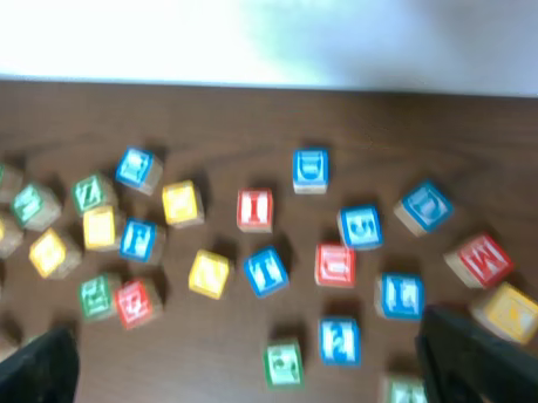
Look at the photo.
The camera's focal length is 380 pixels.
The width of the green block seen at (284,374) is 0.03 m.
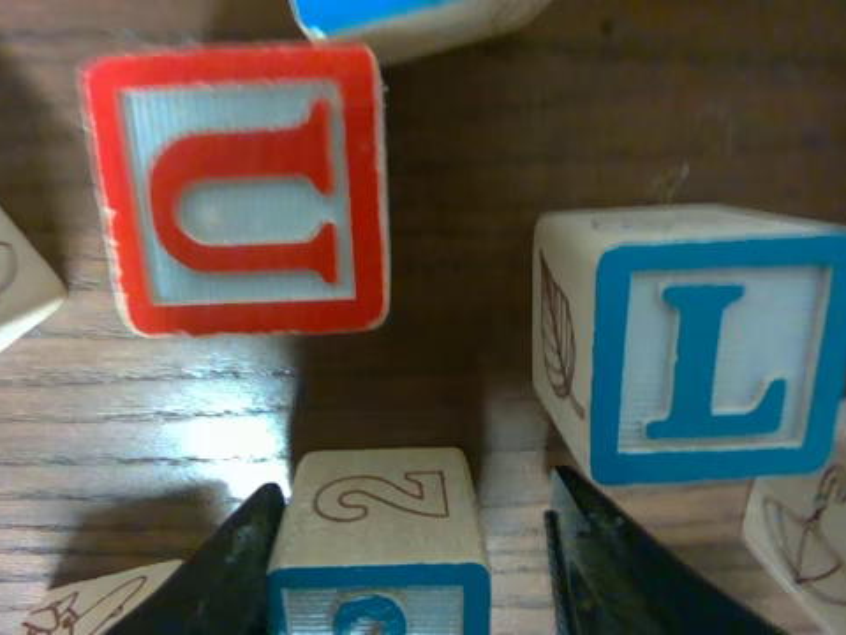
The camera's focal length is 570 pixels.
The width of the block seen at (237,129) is 0.03 m.
